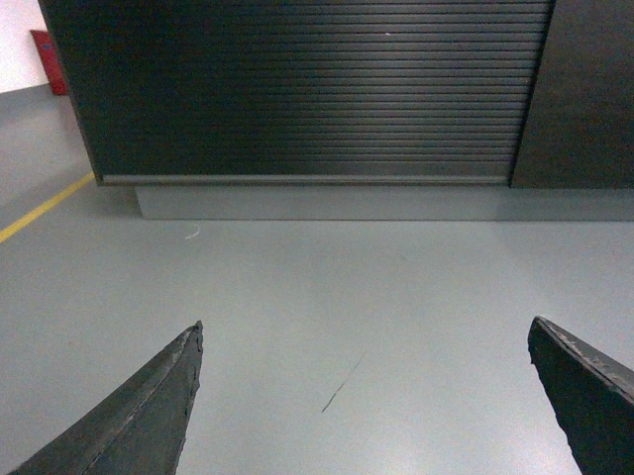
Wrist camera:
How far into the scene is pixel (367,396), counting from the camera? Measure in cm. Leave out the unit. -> 77.5
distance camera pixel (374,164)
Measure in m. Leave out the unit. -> 1.261
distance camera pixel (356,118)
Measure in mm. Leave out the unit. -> 1195
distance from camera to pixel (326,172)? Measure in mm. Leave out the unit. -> 1290
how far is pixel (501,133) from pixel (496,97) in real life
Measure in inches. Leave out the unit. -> 4.2
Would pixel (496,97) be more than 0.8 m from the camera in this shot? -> Yes
